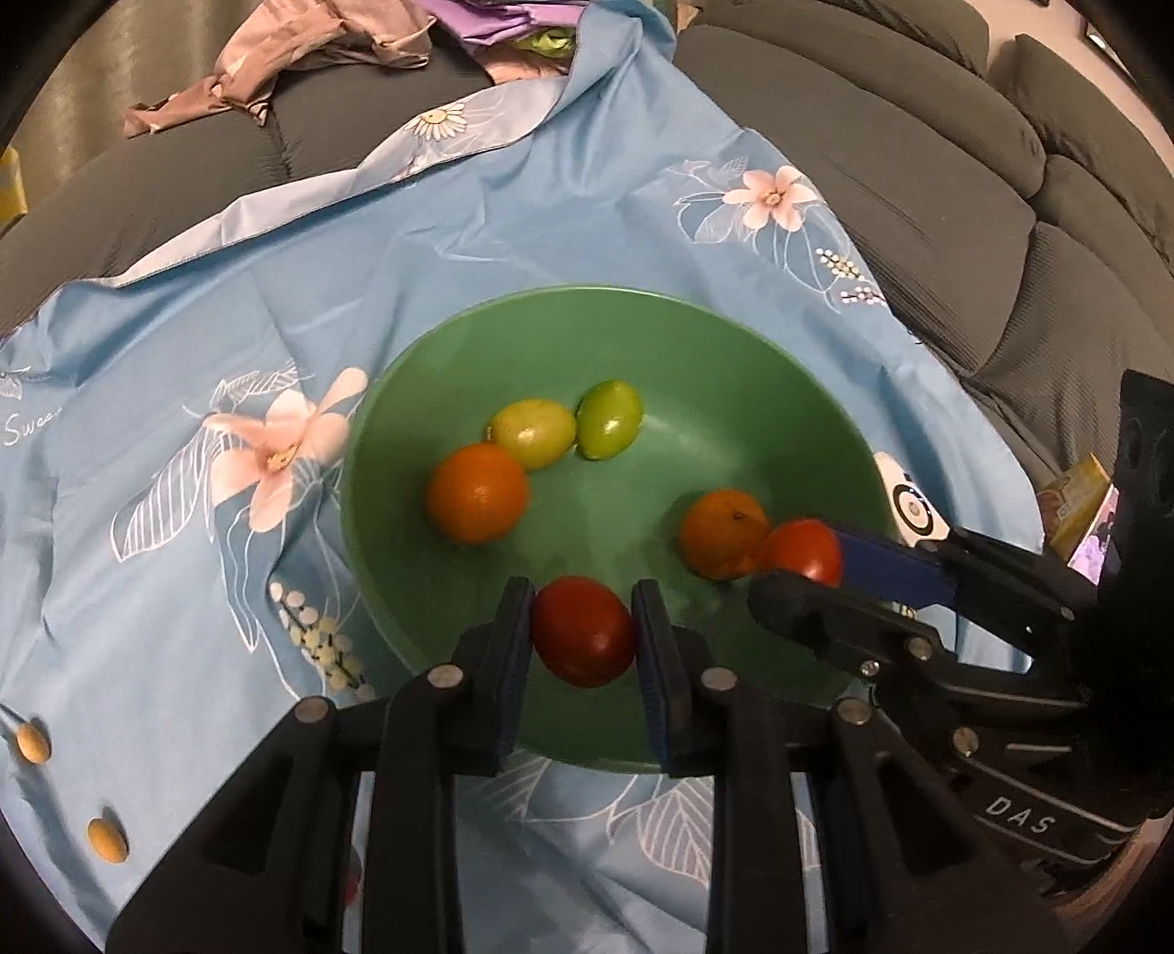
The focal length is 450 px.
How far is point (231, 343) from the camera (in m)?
0.246
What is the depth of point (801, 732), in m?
0.065
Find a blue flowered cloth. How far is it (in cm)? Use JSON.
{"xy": [572, 183], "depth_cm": 45.5}
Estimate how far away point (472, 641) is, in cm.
9.2
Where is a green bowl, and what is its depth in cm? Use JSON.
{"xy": [731, 412], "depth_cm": 23.0}
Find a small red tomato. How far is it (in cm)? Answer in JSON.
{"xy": [580, 627], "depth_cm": 10.1}
